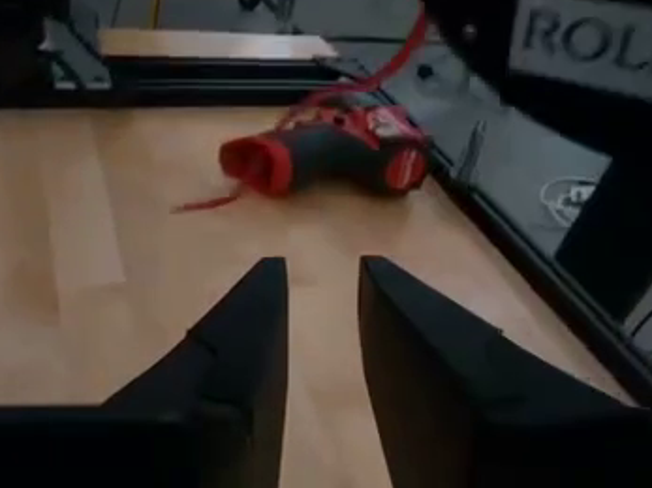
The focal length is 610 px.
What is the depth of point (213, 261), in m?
0.426
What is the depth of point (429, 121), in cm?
244.4
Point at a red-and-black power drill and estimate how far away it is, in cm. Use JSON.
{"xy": [354, 139], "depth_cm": 51.1}
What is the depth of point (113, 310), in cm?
37.4
